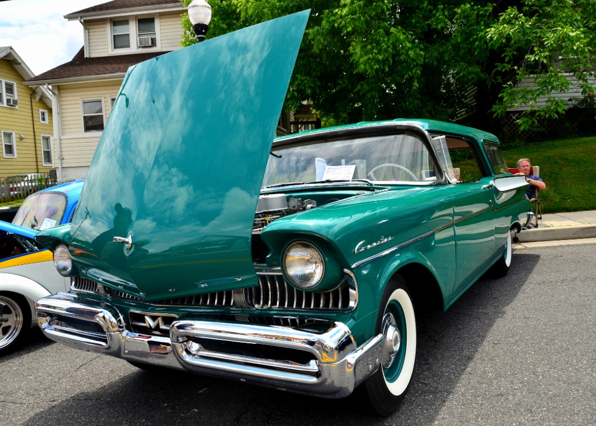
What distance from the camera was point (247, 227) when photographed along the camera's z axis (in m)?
2.11

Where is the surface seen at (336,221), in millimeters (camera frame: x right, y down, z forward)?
(167, 37, 2000)

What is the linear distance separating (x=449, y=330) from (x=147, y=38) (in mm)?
16917

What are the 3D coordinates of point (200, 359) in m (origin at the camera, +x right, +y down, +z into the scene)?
(-0.44, 0.66, 2.09)

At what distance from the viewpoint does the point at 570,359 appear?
2.91 m

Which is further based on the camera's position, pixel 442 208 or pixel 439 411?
pixel 442 208

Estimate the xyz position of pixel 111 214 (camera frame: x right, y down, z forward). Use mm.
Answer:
(-950, 9, 2359)

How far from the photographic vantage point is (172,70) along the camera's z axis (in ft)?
8.37

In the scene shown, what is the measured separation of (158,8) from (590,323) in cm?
1711

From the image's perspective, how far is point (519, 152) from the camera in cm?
1211

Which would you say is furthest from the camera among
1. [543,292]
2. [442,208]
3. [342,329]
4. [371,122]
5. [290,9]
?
[290,9]

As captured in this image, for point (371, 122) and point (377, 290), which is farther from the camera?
point (371, 122)

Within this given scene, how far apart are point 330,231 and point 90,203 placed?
4.79 feet

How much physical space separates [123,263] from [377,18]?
28.1 ft

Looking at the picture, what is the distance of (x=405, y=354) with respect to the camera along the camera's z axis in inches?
99.1

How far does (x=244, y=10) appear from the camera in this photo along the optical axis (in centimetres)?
1025

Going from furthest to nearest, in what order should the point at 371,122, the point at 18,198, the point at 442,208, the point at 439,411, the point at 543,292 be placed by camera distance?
the point at 18,198 > the point at 543,292 > the point at 371,122 > the point at 442,208 > the point at 439,411

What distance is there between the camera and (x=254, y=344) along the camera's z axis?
1970 millimetres

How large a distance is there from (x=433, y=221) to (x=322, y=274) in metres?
1.08

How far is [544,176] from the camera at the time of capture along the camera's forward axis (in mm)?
10164

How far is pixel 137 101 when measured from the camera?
8.61ft

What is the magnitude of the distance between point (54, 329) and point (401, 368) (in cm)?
196

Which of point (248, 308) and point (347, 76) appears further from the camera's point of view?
point (347, 76)
